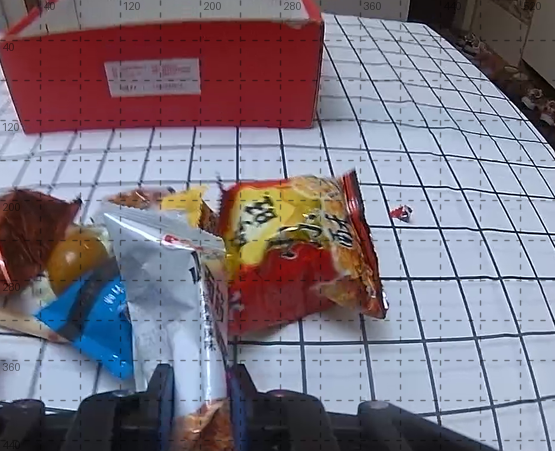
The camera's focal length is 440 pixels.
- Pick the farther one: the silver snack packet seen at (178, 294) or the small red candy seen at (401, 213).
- the small red candy
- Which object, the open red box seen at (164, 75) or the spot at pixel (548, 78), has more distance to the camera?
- the spot at pixel (548, 78)
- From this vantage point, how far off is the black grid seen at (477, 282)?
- 285 mm
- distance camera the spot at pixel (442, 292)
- 278 mm
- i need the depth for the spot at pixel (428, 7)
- 2770 mm
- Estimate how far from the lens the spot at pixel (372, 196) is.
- 339 mm
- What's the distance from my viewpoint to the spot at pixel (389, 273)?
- 285 mm
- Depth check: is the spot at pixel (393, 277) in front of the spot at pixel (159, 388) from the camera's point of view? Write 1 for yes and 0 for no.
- 0
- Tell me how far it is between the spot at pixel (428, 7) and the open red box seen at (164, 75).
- 3074 mm
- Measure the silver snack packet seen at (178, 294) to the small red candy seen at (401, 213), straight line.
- 223 mm
